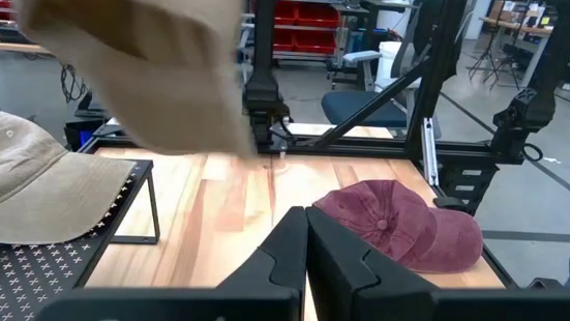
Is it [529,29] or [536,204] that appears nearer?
[536,204]

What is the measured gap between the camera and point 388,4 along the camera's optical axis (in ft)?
13.851

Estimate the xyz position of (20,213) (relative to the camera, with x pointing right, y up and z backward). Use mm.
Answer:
(-245, -49, -300)

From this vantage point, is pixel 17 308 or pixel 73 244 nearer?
pixel 17 308

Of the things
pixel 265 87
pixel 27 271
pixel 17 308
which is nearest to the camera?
pixel 17 308

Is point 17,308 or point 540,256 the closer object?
point 17,308

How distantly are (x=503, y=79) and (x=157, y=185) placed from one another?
508.2 cm

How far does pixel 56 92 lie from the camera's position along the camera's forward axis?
3327mm

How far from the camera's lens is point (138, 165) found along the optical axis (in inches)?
17.28

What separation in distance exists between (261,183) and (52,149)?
388 mm

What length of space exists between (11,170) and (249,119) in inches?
19.45

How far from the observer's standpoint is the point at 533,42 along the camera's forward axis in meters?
4.103

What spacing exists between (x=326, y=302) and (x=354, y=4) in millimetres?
5087

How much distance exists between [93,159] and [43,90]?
3.812m

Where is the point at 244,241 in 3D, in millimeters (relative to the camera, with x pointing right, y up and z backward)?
(-64, -129, -529)

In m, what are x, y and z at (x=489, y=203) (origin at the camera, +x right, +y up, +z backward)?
(1.427, -0.300, -2.347)

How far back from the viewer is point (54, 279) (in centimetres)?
27.2

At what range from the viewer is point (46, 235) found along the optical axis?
0.984 ft

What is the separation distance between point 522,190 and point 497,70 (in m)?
2.536

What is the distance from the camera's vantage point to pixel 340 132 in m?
0.794

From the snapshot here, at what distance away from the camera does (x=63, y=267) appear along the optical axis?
0.283m

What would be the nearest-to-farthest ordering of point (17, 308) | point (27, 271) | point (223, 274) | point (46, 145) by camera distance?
point (17, 308), point (27, 271), point (46, 145), point (223, 274)

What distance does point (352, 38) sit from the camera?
184.83 inches
